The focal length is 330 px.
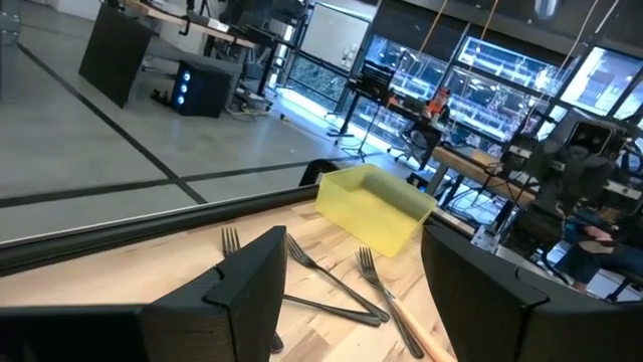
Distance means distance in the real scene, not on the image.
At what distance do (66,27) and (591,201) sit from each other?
18.892 ft

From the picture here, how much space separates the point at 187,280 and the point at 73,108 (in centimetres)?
275.8

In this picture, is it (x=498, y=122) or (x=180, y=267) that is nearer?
(x=180, y=267)

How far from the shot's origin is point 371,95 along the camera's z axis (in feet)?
13.687

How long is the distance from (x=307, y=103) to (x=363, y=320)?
5.140 metres

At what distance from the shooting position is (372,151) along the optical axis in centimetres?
465.1

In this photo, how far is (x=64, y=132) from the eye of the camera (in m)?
2.052

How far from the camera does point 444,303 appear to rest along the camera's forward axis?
0.294ft

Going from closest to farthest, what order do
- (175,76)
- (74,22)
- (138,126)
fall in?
(138,126), (175,76), (74,22)

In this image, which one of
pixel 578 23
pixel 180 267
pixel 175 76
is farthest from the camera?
pixel 578 23

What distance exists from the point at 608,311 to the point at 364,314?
0.379 meters

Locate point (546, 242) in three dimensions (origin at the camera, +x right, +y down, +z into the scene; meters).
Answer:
(0.421, 0.112, 0.614)

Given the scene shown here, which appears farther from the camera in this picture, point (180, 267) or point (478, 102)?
point (478, 102)

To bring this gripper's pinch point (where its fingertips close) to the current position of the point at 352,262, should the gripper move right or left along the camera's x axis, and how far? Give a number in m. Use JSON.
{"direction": "right", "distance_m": 0.031}

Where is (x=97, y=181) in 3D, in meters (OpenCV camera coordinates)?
(-1.236, -0.015, 1.756)

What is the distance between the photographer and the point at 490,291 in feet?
0.226

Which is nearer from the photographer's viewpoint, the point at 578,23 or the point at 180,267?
the point at 180,267

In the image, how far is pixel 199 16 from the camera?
313.0 cm

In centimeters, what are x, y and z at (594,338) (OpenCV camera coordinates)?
(3.8, 2.2, 4.6)

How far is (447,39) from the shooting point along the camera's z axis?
4480mm

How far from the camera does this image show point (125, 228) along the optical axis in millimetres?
348

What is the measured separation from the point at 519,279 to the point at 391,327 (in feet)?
1.203

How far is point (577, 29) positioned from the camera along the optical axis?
3.851 meters

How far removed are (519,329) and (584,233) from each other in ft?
7.941

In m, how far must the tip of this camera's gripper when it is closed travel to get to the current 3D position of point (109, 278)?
0.297

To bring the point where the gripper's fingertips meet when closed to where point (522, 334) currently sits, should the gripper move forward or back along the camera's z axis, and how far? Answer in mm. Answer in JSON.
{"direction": "back", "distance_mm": 49}

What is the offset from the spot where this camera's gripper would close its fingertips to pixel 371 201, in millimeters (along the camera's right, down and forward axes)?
(96, 21, 636)
